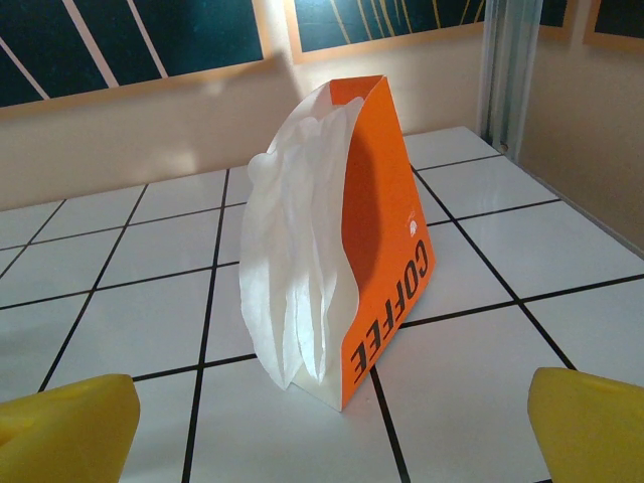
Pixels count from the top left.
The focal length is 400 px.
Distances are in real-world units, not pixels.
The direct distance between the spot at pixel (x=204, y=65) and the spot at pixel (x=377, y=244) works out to 0.334 m.
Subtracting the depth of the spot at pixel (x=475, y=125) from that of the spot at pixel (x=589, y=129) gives -0.139 m.
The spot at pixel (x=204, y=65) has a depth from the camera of 0.427 m.
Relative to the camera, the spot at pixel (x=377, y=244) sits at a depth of 0.202 m.
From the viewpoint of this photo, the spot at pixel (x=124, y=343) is 0.265 m away.
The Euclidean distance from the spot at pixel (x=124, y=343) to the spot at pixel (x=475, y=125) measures 0.463 m.
